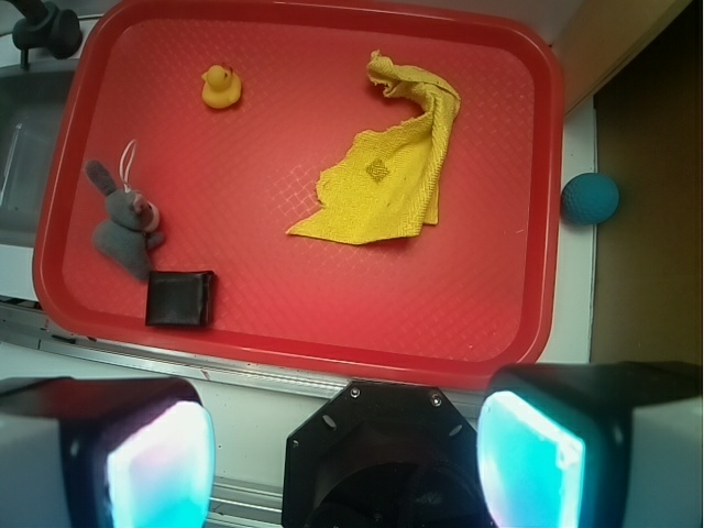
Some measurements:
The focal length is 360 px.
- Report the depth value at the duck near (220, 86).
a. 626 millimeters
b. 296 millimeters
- b
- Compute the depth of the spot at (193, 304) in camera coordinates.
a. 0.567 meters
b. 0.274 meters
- b
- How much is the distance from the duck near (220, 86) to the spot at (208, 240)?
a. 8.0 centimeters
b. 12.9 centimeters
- b
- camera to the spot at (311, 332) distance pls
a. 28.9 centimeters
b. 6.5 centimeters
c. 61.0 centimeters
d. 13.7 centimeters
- a
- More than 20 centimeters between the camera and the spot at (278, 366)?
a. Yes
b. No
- a
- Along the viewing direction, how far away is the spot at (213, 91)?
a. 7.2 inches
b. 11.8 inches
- b
